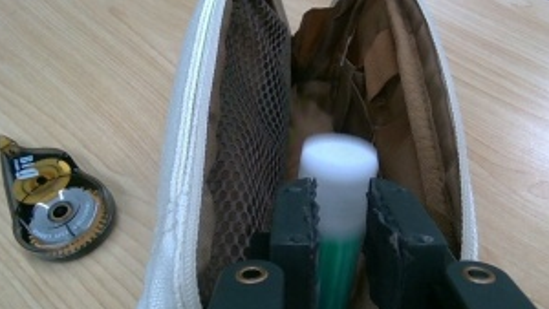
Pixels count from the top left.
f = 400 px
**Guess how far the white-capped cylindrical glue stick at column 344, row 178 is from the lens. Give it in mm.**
101 mm

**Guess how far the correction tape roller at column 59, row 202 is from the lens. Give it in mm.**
212 mm

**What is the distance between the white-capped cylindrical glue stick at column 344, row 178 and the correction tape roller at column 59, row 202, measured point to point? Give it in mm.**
181 mm

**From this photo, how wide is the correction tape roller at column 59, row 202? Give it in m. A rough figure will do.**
0.05 m

